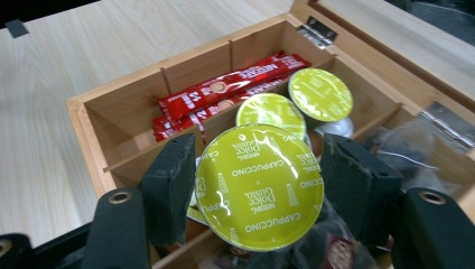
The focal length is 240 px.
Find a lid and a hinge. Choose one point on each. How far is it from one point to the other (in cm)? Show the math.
Lid: pixel (259, 187), depth ~ 8.0 cm
Hinge: pixel (314, 30), depth ~ 24.1 cm
Offset in the image plane ~ 13.9 cm
Depth offset = 24.1 - 8.0 = 16.1 cm
Straight-line distance = sqrt(offset in the image plane**2 + depth offset**2) = sqrt(13.9**2 + 16.1**2) = 21.3 cm
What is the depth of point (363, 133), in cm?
17.7
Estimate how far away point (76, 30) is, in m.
0.367
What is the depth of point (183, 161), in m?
0.079
